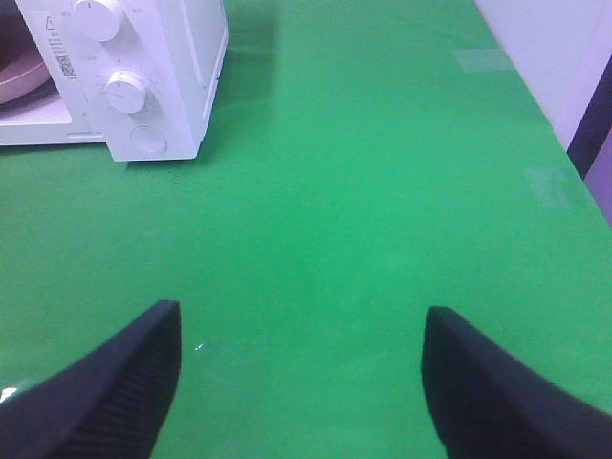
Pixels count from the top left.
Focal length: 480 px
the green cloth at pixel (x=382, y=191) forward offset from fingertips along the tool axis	37 cm
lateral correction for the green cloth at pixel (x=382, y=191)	right
